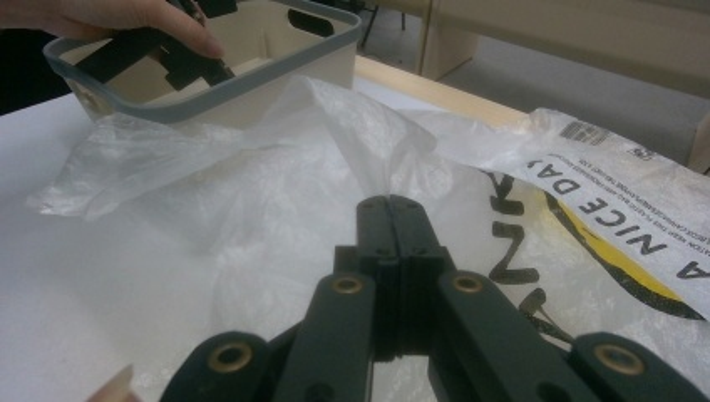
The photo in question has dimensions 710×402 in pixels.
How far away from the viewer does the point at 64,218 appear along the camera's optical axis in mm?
296

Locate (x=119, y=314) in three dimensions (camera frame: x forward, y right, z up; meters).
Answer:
(0.240, -0.156, -0.075)

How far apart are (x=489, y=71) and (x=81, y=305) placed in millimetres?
2295

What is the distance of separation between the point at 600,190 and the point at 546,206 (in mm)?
49

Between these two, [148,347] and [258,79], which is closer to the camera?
[148,347]

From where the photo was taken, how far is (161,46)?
12.68 inches

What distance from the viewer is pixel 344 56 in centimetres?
39.5

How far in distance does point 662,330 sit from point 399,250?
0.800ft

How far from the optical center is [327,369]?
4.9cm

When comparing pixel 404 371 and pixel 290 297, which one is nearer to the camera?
pixel 404 371

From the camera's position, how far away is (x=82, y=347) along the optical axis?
0.223 metres

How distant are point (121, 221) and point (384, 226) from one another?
0.286 metres

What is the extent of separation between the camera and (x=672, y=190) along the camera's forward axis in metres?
0.232

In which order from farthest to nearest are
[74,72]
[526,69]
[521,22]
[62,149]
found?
[526,69], [521,22], [62,149], [74,72]

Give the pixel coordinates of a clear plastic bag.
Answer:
[277,168]

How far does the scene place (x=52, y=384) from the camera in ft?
0.683

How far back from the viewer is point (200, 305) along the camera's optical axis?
9.68 inches

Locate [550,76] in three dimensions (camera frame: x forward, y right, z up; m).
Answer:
(2.120, 1.146, 0.732)
